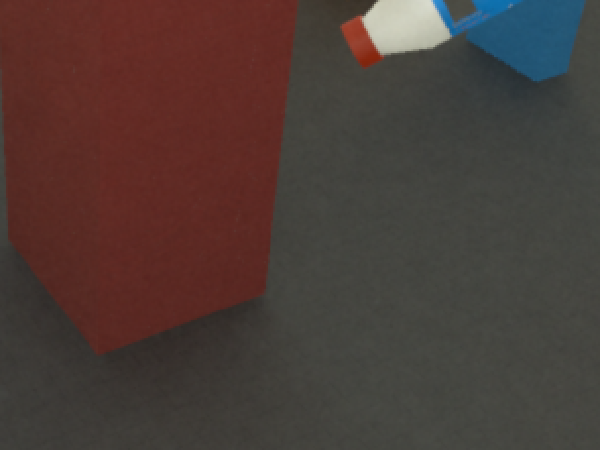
Question: How much distance lies between the spot at (246, 443) and the spot at (187, 274), point to point? (Unit: metres) No need to be exact.
Answer: 0.4 m.

Question: How much distance lies between the spot at (99, 374) and the spot at (339, 211), point to point? (Unit: metres) No need to be exact.
Answer: 0.8 m.

Question: How much distance lies between the spot at (427, 187) and the spot at (136, 364), point to point? (Unit: metres) No need to be exact.
Answer: 0.9 m.

Question: How far does the spot at (187, 274) lie from the point of view of this shot? (Unit: metres) No need to be exact.
Answer: 2.2 m.

Question: How far does the camera sit from the spot at (427, 187)? (Unit: metres) No need to be exact.
Answer: 2.8 m.

Question: between the spot at (99, 374) and the spot at (339, 211) which is further from camera
Answer: The spot at (339, 211).

